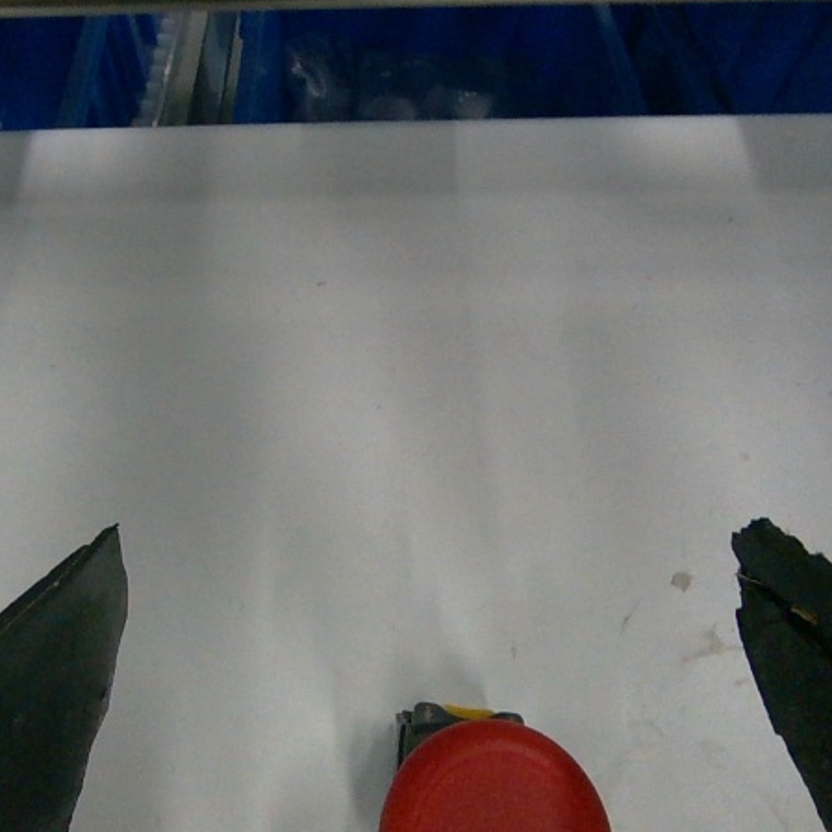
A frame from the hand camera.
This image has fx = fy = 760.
Does the red cap at pixel (495, 782) appear on the left or right relative to the tool tip? -> Pretty sure it's right.
